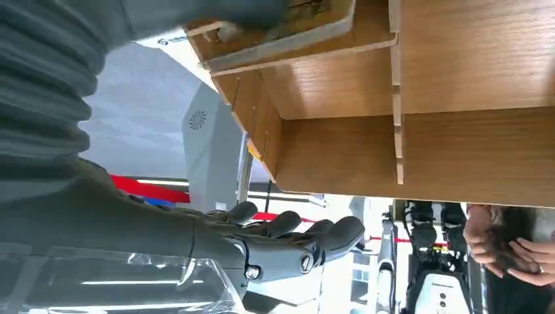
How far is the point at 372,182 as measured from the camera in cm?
20.0

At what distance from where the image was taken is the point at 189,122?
1.232 meters

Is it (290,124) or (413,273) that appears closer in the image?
(290,124)

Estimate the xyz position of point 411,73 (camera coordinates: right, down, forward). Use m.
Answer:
(0.083, -0.053, 0.176)

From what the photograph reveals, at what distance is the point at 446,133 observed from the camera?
189mm

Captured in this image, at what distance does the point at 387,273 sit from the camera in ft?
5.418

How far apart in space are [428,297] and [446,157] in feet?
5.459

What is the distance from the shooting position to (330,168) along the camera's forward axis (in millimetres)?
216

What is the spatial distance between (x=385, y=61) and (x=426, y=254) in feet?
5.930

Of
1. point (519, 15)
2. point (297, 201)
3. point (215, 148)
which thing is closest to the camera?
point (519, 15)

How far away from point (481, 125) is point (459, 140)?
16mm

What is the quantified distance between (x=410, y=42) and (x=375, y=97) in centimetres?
4.4

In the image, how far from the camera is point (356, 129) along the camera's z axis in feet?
0.707

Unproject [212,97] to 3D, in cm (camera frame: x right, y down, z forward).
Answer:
(-27.8, -26.3, 120.2)

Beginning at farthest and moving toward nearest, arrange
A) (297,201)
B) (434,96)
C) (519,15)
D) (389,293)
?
(297,201) → (389,293) → (434,96) → (519,15)

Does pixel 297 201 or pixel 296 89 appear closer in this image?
pixel 296 89

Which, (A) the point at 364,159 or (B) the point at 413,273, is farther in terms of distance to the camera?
(B) the point at 413,273

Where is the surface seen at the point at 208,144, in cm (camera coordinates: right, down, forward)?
(-28.1, -6.0, 114.7)

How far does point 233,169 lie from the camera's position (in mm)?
1239

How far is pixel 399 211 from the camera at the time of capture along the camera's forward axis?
203.4cm

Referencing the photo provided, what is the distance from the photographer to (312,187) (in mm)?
218

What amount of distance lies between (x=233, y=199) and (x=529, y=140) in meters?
1.131

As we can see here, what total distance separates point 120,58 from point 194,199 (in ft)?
3.985
